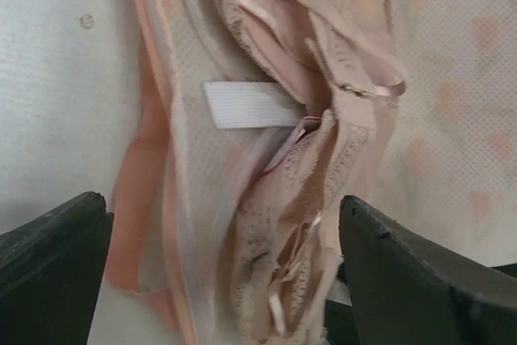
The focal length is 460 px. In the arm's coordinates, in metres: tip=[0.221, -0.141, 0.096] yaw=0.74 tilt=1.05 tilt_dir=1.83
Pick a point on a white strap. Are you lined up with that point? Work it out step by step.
White strap: pixel (247, 104)
Spot straight below the gripper: (109, 184)
Gap right in the picture ≈ 0.051 m
Gap up in the picture ≈ 0.038 m
Picture right, in the arm's axes = (cos(yaw), sin(yaw)) = (cos(0.74), sin(0.74)) = (0.738, 0.674)
Picture up, in the arm's axes = (-sin(yaw), cos(yaw)) = (-0.674, 0.738)
Move = gap right * picture right + gap up * picture up = 0.051 * (0.738, 0.674) + 0.038 * (-0.674, 0.738) = (0.012, 0.062) m
Goal = tip + move = (0.221, -0.141) + (0.012, 0.062) = (0.233, -0.079) m
Length of the move = sqrt(0.012^2 + 0.062^2) = 0.063 m
Lined up (within 0.02 m)? 0.063 >= 0.02, so no
